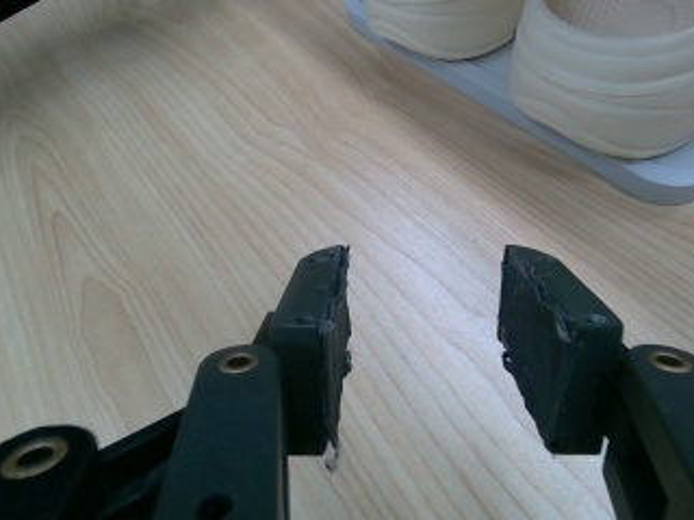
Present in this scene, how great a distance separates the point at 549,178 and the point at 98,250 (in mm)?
230

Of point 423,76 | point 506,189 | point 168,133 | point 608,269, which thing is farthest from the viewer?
point 168,133

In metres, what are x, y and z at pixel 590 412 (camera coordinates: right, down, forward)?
(0.039, 0.025, 0.073)

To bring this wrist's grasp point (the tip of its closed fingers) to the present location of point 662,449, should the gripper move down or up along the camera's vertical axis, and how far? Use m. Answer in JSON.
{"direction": "down", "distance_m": 0.016}

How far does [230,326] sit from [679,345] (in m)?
0.178

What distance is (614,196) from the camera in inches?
7.67

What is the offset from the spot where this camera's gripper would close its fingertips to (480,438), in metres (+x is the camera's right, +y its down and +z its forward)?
(0.028, 0.056, 0.051)

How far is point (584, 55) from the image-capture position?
16.1 cm

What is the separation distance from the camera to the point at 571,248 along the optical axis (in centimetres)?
18.8

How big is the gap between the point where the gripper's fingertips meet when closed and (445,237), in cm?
10.0

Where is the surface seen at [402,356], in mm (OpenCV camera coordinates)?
(22, 38, 185)

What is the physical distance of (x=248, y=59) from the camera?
0.312 meters

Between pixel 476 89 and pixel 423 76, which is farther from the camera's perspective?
pixel 423 76

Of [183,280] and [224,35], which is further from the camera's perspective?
[224,35]

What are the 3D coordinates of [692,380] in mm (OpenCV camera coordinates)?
(48, 17, 61)

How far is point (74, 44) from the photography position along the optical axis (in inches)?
14.83

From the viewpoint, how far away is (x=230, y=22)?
1.115 ft

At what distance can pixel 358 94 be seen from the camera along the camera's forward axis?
0.269 metres

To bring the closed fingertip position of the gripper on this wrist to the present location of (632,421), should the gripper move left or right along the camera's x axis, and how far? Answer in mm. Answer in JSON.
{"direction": "right", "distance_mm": 22}

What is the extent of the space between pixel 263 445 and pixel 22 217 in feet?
0.965

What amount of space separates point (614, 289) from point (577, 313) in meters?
0.124

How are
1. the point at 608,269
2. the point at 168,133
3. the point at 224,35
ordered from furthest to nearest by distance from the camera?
the point at 224,35, the point at 168,133, the point at 608,269

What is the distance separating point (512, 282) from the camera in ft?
0.300

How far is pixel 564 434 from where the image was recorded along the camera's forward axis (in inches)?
2.93

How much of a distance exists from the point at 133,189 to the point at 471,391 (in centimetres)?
21.4

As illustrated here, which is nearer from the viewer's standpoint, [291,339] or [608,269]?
[291,339]

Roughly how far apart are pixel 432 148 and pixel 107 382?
7.28 inches
